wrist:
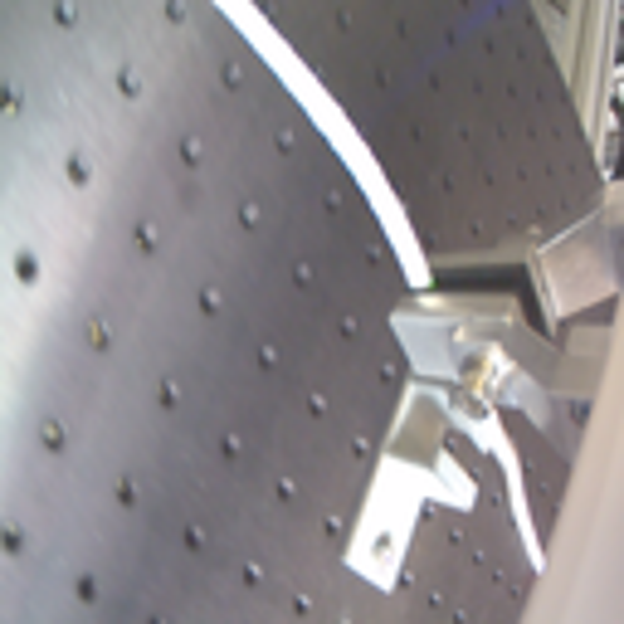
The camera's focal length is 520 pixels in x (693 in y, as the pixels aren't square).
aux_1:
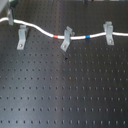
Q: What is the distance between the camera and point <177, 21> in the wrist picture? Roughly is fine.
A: 15 cm or so.
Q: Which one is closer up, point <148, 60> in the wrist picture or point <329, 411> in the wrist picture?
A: point <148, 60> in the wrist picture
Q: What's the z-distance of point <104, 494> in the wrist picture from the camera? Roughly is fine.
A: That's 14 cm.
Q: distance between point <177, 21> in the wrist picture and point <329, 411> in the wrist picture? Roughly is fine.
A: Straight line: 11 cm.
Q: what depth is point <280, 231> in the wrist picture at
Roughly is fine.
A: Approximately 17 cm.
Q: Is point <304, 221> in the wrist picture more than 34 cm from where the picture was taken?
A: Nope.
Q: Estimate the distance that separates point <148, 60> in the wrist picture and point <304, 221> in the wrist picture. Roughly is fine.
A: I'd say 7 cm.
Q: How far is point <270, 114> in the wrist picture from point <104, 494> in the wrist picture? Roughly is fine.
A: Around 10 cm.
